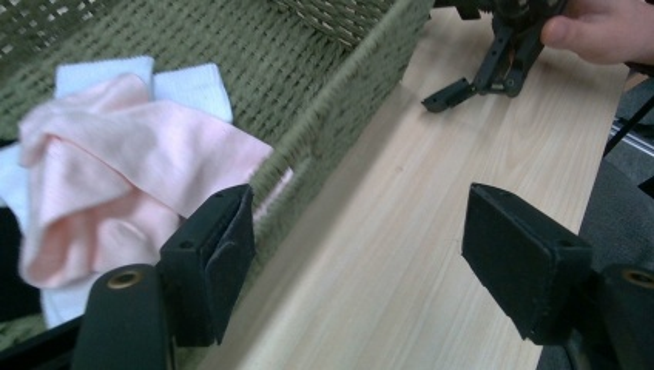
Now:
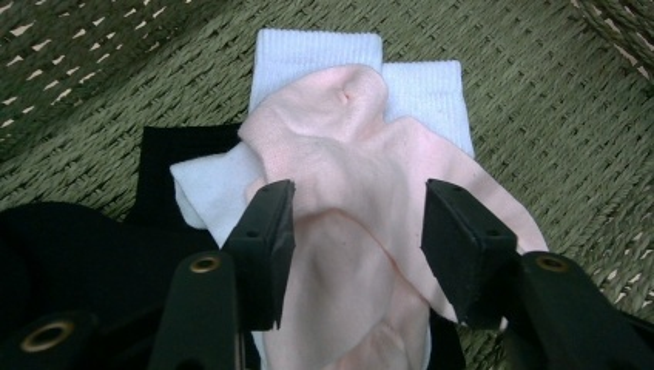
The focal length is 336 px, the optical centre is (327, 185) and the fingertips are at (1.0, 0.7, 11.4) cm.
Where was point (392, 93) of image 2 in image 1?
[165, 92]
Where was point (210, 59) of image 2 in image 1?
[23, 95]
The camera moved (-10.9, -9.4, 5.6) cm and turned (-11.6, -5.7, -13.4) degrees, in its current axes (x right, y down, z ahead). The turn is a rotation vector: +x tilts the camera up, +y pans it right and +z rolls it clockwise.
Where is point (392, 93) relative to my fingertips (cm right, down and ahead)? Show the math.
In image 1: (165, 92)
Lens distortion: small
Corrected for the turn = (165, 92) rotated by (11.6, 5.7, 13.4) degrees = (227, -15)
Disparity in x = 227 - 392 = -165 px
Pixels from centre = 227 - 327 = -100 px
Depth = (focal length * move right - pixels from centre * move ahead) / disparity = (336 * (-10.9) - (-100) * 5.6) / (-165) = (-3662.4 - (-560)) / (-165) = -3102.4 / (-165) = 18.8 cm
Right of the camera = (x - centre x) * depth / focal length = (392 - 327) * 18.8 / 336 = 3.6 cm
Down from the camera = (y - centre y) * depth / focal length = (93 - 185) * 18.8 / 336 = -5.1 cm
From the fingertips = (right, down, depth) - fingertips = (3.6, -5.1, 18.8) - (1.0, 0.7, 11.4) = (2.6, -5.8, 7.4) cm
Between the fingers? no
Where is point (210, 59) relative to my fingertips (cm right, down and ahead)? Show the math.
In image 1: (23, 95)
Lens distortion: small
Corrected for the turn = (23, 95) rotated by (11.6, 5.7, 13.4) degrees = (90, -40)
Disparity in x = 90 - 210 = -120 px
Pixels from centre = 90 - 327 = -237 px
Depth = (focal length * move right - pixels from centre * move ahead) / disparity = (336 * (-10.9) - (-237) * 5.6) / (-120) = (-3662.4 - (-1327.2)) / (-120) = -2335.2 / (-120) = 19.5 cm
Right of the camera = (x - centre x) * depth / focal length = (210 - 327) * 19.5 / 336 = -6.8 cm
Down from the camera = (y - centre y) * depth / focal length = (59 - 185) * 19.5 / 336 = -7.3 cm
From the fingertips = (right, down, depth) - fingertips = (-6.8, -7.3, 19.5) - (1.0, 0.7, 11.4) = (-7.8, -8.0, 8.1) cm
Between the fingers? no
